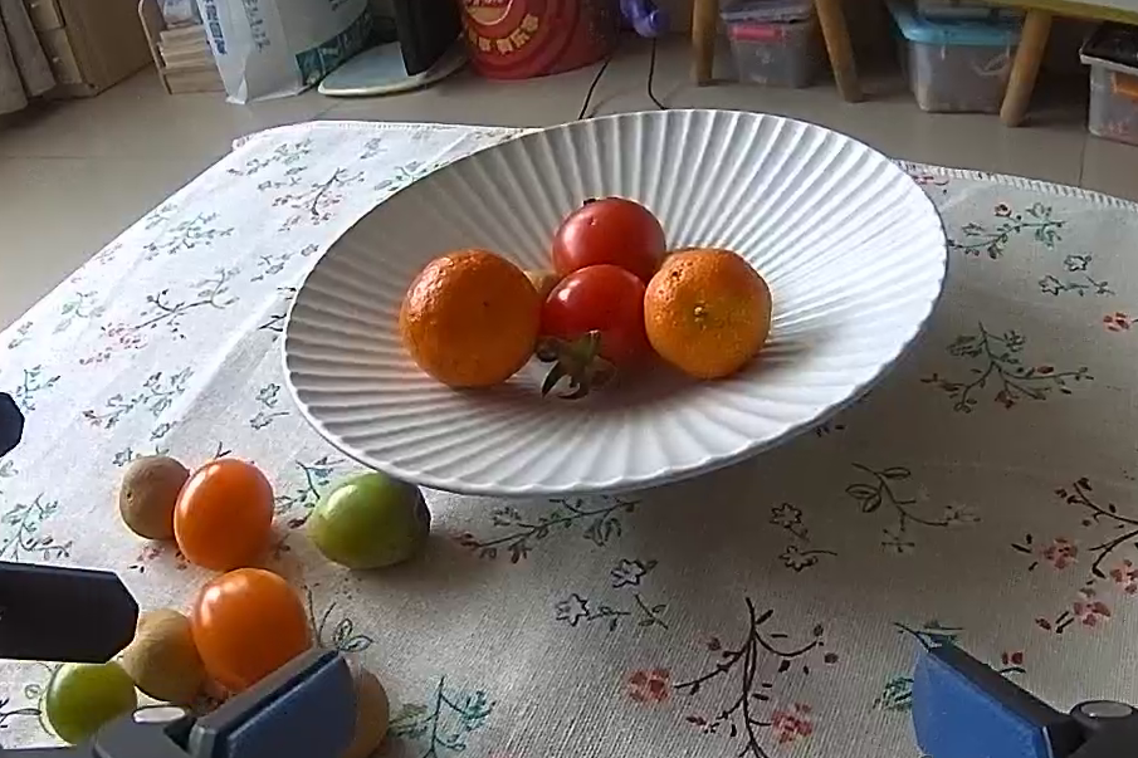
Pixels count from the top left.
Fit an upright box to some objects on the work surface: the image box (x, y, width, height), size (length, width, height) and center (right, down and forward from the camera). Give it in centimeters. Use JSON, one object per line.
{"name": "orange tomato", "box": [190, 568, 122, 125], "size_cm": [3.0, 2.6, 2.6], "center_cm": [-8.2, 6.7, 22.8]}

